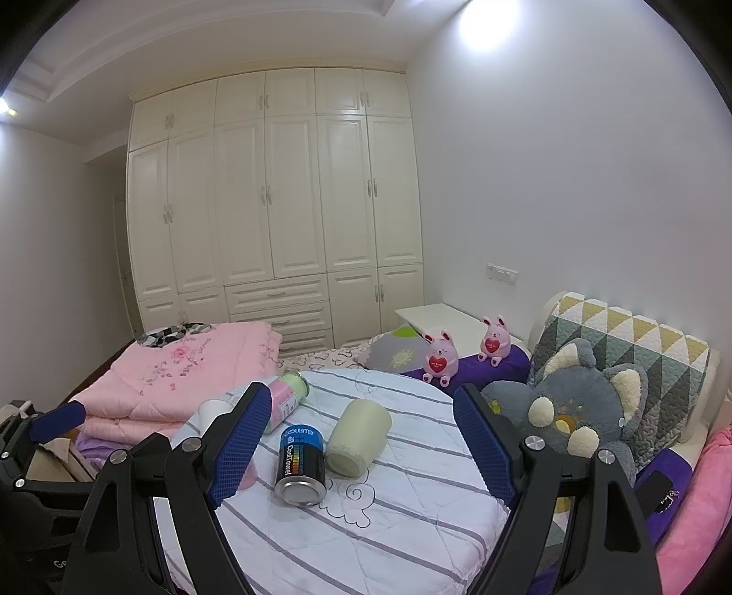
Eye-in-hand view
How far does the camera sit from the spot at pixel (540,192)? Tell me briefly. The spot at pixel (540,192) sits about 0.977 m away.
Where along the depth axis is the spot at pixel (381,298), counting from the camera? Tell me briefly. Maybe 2.258 m.
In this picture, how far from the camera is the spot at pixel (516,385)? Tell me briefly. Its depth is about 0.792 m.
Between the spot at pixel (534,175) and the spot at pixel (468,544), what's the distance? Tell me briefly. roughly 1.338 m
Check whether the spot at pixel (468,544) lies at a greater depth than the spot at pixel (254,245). no
